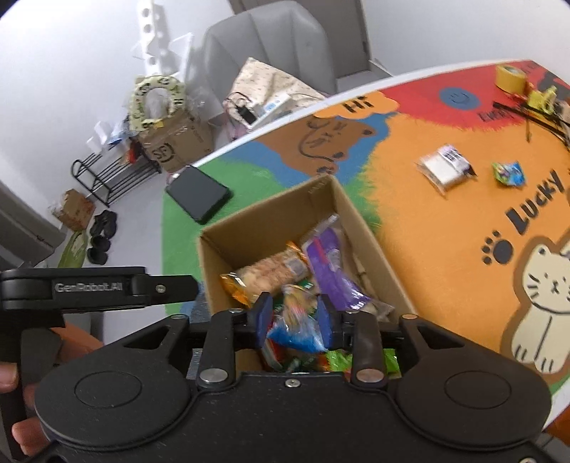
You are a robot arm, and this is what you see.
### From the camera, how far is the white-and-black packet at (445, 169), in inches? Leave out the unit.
12.2

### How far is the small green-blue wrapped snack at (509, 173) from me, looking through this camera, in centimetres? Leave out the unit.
27.5

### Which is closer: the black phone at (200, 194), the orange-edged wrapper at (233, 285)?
orange-edged wrapper

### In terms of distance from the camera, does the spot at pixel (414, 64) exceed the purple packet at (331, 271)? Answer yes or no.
Yes.

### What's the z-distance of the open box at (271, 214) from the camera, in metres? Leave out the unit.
0.275

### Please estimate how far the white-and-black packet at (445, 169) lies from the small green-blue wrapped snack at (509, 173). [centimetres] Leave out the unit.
10.6

